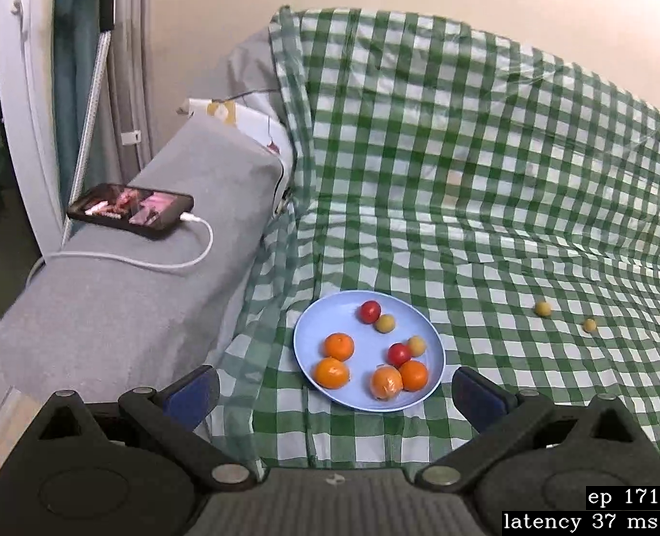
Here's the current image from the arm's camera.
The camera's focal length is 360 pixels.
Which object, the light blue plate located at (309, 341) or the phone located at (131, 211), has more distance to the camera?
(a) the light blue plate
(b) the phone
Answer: (a)
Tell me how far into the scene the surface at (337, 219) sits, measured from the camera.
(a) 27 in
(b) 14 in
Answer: (a)
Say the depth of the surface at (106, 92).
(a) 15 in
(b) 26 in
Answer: (b)
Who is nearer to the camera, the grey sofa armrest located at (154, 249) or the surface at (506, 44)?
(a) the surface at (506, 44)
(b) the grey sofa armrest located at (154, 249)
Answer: (b)
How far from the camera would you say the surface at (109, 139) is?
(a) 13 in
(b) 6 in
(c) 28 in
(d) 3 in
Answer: (c)
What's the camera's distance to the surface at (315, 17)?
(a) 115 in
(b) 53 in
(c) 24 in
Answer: (c)
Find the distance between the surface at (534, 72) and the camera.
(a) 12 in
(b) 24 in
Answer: (b)
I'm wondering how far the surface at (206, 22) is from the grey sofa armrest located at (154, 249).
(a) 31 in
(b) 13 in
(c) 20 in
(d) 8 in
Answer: (a)
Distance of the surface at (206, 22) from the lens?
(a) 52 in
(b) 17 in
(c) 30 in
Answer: (c)
